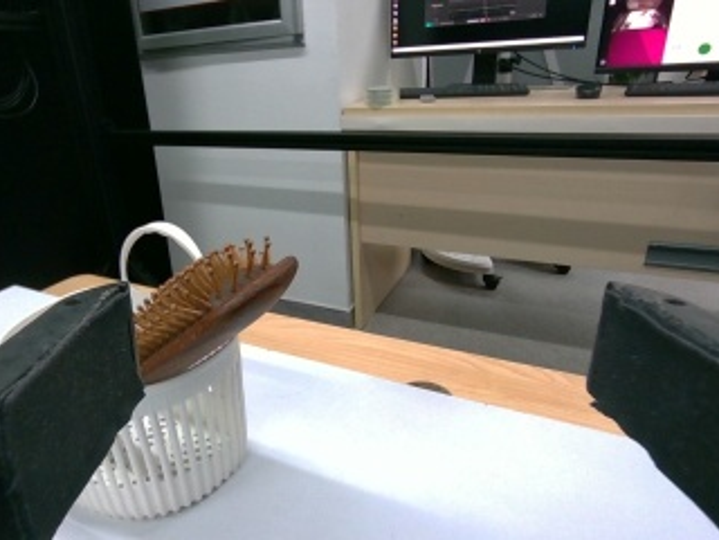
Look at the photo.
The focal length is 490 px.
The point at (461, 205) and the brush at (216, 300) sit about 1.25 meters from each other.
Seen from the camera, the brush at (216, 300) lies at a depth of 0.23 meters.
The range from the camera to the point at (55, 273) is 1.50 meters.
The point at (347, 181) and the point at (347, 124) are 0.18 meters apart.
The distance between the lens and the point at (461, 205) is 1.41 meters.
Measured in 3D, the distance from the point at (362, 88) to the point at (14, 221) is 1.13 meters.
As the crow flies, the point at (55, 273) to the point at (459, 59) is 1.74 meters.
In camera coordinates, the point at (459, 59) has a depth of 2.05 meters.
